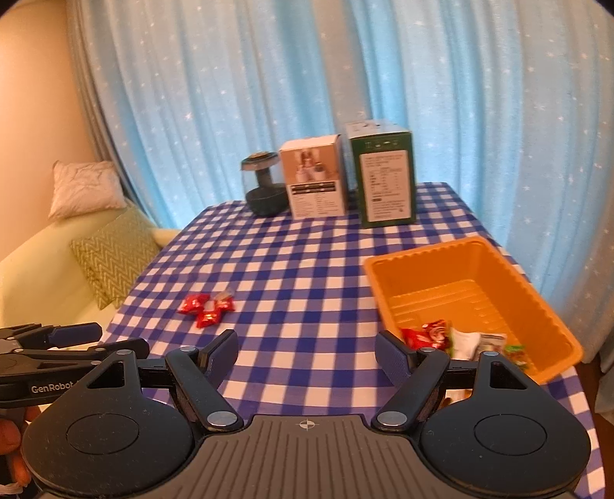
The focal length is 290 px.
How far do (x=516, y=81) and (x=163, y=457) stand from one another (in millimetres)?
949

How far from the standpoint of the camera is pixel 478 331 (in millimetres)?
342

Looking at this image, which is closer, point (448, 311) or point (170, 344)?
point (448, 311)

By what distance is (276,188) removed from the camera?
77.0 centimetres

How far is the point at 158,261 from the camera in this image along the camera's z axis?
68.7 cm

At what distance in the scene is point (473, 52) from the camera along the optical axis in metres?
0.59

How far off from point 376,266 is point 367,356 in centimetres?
13.5

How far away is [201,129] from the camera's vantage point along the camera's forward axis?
106.9 centimetres

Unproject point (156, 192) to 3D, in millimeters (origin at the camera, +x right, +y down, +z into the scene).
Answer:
(-836, -328, 1443)

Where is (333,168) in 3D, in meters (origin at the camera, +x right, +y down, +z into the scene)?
(0.060, -0.187, 0.654)

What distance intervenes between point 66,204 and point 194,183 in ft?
2.29

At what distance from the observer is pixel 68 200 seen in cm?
107.2

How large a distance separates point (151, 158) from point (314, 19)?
3.427 feet

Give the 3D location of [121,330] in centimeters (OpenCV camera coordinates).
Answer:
(-37.4, 15.7, 48.4)

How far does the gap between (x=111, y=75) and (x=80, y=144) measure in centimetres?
51.3

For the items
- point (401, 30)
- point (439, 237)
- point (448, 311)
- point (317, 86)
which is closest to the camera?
point (448, 311)

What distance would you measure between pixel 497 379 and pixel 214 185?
1.27 meters

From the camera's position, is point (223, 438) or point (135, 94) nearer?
point (223, 438)

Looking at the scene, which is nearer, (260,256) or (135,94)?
(260,256)

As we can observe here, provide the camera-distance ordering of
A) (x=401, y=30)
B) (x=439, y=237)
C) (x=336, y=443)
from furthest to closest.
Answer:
(x=401, y=30)
(x=439, y=237)
(x=336, y=443)

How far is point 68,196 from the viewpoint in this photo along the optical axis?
42.44 inches

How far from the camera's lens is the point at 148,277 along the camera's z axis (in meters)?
0.63

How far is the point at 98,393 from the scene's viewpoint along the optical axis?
0.05 meters
